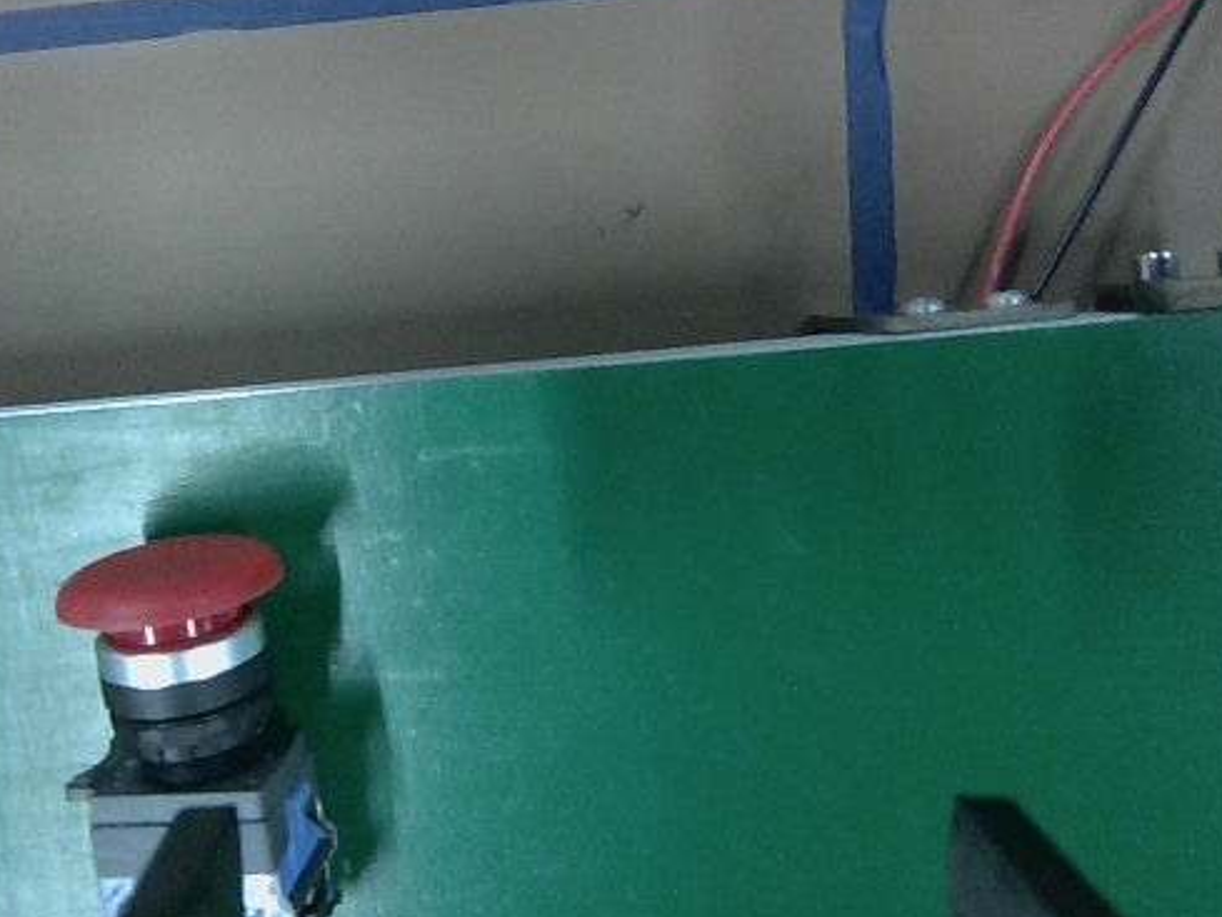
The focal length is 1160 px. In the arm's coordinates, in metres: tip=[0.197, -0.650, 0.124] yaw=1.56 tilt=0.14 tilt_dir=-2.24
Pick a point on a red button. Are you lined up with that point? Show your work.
Red button: at (166, 595)
Spot straight below the gripper: (600, 704)
Error right in the image ≈ -0.073 m
Error up in the image ≈ 0.026 m
Image right, in the arm's axes = (cos(yaw), sin(yaw)) = (cos(1.56), sin(1.56)) = (0.011, 1.000)
Image up, in the arm's axes = (-sin(yaw), cos(yaw)) = (-1.000, 0.011)
Move = error right · image right + error up · image up = -0.073 · (0.011, 1.000) + 0.026 · (-1.000, 0.011) = (-0.027, -0.073) m
New position = tip + move = (0.197, -0.650) + (-0.027, -0.073) = (0.170, -0.723) m
Length of the move = √((-0.027)² + (-0.073)²) = 0.078 m
Lined up (within 0.02 m)? 0.078 ≥ 0.02, so no
